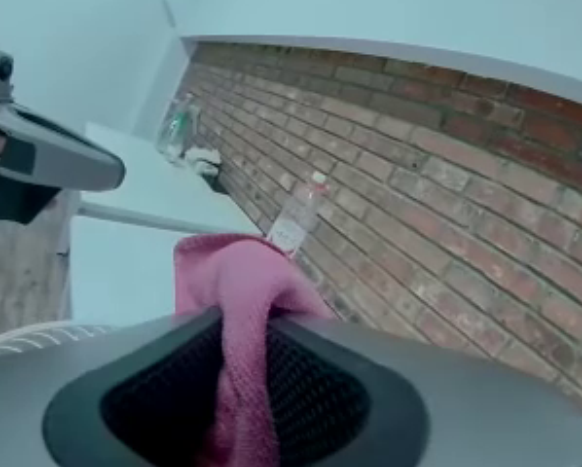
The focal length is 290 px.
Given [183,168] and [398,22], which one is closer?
[398,22]

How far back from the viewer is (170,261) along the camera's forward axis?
0.645 meters

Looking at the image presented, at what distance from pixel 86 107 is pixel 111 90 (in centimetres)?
24.8

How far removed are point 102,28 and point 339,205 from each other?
2114 mm

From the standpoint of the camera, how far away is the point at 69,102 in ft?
5.458

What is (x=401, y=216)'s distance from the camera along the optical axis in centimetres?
72.6

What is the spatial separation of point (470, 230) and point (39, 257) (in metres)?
1.788

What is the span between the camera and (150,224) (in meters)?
0.744

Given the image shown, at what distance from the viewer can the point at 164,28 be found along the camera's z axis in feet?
5.665

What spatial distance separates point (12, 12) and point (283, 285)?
256.2 cm

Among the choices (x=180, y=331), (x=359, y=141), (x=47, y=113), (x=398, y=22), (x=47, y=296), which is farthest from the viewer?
(x=47, y=113)

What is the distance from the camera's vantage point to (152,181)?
0.956 metres

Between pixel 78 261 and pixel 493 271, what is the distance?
819mm

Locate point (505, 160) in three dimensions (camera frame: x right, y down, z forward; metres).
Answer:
(0.465, -0.134, 0.565)

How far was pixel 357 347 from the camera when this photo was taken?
8.7cm

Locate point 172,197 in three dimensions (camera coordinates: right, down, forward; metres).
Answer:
(-0.398, -0.113, 0.928)

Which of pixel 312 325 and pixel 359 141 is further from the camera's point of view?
pixel 359 141

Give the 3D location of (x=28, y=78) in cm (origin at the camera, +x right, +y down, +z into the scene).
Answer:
(-189.2, -104.9, 139.5)

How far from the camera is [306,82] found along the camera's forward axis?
3.286 feet

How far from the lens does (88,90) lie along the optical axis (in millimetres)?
1695

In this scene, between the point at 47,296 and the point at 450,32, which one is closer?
the point at 450,32

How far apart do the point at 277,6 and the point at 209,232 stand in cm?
93.5

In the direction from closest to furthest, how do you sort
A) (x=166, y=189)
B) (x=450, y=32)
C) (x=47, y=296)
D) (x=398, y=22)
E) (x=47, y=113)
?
1. (x=450, y=32)
2. (x=398, y=22)
3. (x=166, y=189)
4. (x=47, y=296)
5. (x=47, y=113)
